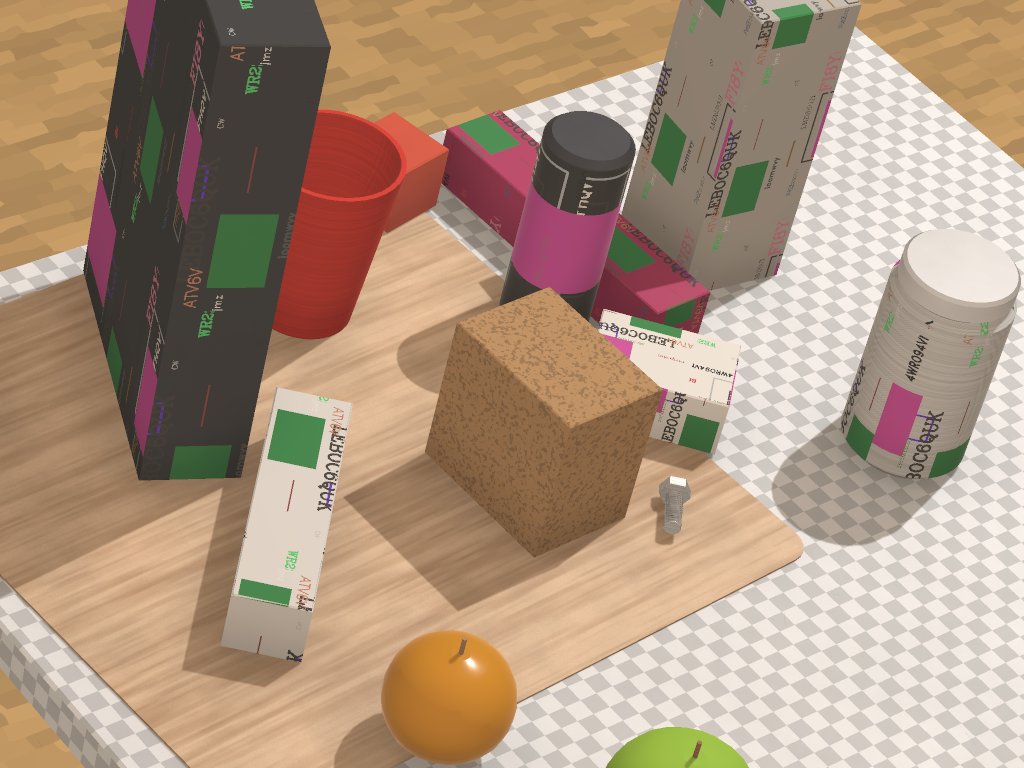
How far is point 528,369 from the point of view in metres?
2.064

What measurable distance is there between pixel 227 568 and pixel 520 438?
171mm

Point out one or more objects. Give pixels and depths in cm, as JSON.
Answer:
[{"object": "jar", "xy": [931, 354], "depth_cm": 214.7}, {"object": "can", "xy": [571, 209], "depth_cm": 217.1}]

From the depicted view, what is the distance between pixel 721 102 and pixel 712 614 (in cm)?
31.2

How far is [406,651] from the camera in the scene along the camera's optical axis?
1.946 metres

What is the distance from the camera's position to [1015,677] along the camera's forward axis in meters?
2.104

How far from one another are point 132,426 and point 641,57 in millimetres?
1905

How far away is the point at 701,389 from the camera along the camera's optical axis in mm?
2175

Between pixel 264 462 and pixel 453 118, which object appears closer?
pixel 264 462

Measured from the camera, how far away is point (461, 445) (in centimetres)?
211.5

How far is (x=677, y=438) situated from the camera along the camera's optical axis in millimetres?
2189

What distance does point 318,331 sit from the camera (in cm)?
219.5

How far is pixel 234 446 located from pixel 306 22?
0.269 metres

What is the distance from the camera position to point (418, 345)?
2.213 m

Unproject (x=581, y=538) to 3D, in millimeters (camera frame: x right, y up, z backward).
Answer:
(38, -84, -2116)

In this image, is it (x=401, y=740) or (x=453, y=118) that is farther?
(x=453, y=118)

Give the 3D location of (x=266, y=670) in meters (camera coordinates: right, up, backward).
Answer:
(-0.126, -0.147, -1.992)

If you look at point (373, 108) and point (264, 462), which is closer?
point (264, 462)
